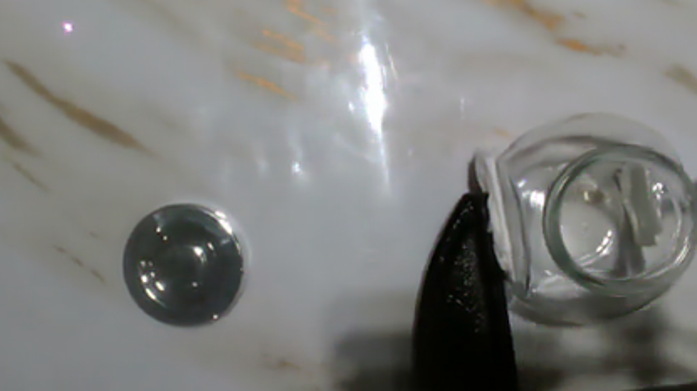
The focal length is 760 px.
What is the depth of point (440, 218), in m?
0.334
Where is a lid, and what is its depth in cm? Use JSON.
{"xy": [183, 264], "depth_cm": 34.1}
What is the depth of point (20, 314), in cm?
35.0
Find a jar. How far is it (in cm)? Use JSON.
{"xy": [605, 222], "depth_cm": 32.9}
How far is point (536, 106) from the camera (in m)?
0.329
